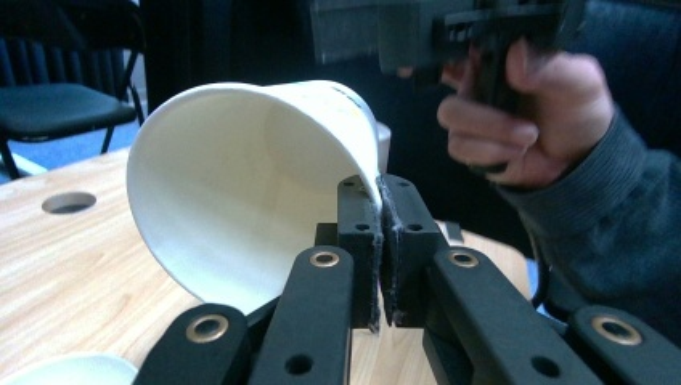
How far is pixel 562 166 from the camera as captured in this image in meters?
0.23

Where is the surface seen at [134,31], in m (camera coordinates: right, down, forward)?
(-0.634, -0.500, 1.069)

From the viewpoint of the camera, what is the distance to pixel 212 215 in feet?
0.51

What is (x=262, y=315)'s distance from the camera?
6.6 centimetres

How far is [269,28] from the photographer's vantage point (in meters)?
1.33

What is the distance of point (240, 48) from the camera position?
139.7cm

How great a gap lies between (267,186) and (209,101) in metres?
0.06

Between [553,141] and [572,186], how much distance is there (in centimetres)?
3.2

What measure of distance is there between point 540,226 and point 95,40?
4.078ft

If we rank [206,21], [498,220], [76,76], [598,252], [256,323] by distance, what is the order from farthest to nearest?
[76,76], [206,21], [498,220], [598,252], [256,323]

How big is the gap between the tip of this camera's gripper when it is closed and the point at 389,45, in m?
0.06

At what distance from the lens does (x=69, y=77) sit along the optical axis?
1.92 metres

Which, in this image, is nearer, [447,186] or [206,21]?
[447,186]

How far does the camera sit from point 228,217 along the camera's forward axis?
16.2 centimetres

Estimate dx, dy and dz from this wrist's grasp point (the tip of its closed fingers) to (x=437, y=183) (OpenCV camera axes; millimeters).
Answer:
(327, -36, 1076)

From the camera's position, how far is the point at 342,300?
0.06 m

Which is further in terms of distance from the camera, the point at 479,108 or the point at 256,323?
the point at 479,108

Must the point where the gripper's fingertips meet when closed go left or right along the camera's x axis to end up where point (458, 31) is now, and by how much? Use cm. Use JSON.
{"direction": "right", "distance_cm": 3.5}

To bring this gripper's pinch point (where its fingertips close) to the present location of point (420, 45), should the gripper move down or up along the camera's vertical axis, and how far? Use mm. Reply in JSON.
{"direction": "up", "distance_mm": 59}

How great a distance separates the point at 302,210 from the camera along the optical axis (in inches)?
6.89

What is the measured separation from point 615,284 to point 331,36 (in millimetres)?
245

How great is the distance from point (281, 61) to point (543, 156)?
129.5 centimetres

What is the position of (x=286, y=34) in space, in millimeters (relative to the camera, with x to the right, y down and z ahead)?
(-198, -601, 1320)

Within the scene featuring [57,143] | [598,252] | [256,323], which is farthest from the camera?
[57,143]

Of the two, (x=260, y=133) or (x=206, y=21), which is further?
(x=206, y=21)

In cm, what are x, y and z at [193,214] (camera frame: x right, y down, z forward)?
(-6.1, 0.9, 14.7)

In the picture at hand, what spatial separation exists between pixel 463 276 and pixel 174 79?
1513 mm
